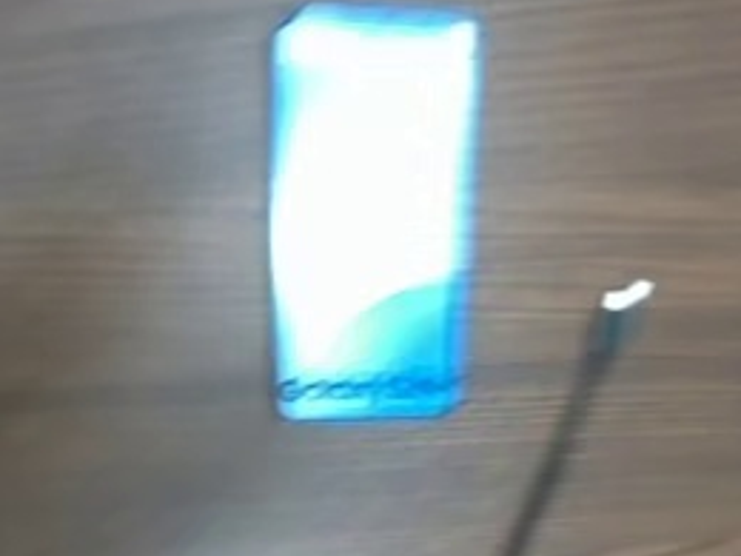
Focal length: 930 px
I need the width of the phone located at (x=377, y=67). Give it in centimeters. 8.1
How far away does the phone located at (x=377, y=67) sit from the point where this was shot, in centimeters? 35.7
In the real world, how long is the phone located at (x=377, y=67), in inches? 6.3
